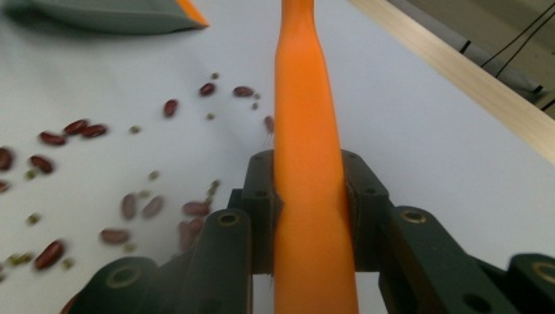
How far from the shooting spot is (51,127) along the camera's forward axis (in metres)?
0.19

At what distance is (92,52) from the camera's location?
23.8cm

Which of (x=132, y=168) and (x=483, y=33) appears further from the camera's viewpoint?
(x=483, y=33)

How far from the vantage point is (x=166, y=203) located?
17.2 cm

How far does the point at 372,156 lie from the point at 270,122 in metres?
0.08

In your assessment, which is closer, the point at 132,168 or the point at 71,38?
the point at 132,168

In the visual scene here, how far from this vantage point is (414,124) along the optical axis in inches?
9.56

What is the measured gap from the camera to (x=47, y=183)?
0.552 feet

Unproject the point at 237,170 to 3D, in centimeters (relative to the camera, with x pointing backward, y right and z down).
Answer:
(-19.2, -2.7, 1.0)

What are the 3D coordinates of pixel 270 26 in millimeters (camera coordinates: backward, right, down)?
(-298, -7, -136)

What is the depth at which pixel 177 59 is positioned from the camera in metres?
0.25

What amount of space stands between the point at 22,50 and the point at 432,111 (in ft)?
1.15

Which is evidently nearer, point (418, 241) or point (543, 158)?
point (418, 241)

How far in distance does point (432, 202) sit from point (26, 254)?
24.5 cm

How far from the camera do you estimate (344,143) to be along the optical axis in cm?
22.1

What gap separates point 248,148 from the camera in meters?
0.20

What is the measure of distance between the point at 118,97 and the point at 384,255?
0.22 meters
